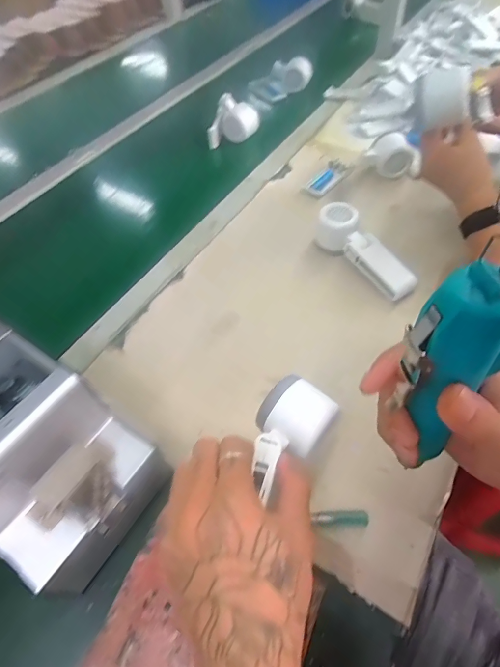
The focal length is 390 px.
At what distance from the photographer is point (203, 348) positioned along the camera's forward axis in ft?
1.571

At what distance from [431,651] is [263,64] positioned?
1198mm

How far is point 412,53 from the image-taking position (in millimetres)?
826

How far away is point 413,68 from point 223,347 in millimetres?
732

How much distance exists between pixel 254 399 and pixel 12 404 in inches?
9.29

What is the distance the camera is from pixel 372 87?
80.1 centimetres

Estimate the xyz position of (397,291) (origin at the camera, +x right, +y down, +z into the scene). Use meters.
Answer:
(0.186, -0.052, 0.485)

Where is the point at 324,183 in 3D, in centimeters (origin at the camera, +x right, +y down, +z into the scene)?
(12.2, -24.4, 62.8)

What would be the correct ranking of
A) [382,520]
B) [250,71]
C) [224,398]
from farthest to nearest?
[250,71] → [224,398] → [382,520]

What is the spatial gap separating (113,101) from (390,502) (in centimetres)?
146.7

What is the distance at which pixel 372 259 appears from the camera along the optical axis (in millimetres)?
506

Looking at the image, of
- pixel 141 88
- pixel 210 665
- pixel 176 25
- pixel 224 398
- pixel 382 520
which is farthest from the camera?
pixel 141 88

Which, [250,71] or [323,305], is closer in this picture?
[323,305]

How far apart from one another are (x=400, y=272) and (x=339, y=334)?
0.111 metres

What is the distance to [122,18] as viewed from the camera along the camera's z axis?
44.06 inches

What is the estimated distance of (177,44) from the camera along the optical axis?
1.181 meters

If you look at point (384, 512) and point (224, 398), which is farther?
point (224, 398)

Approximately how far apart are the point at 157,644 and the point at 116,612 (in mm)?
39

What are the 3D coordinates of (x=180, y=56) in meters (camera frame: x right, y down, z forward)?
(-0.220, -0.872, 1.214)

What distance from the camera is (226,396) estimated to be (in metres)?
0.444

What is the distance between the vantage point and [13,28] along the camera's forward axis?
104.2 cm

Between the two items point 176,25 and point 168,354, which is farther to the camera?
point 176,25

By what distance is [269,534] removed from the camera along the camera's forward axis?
0.217 m
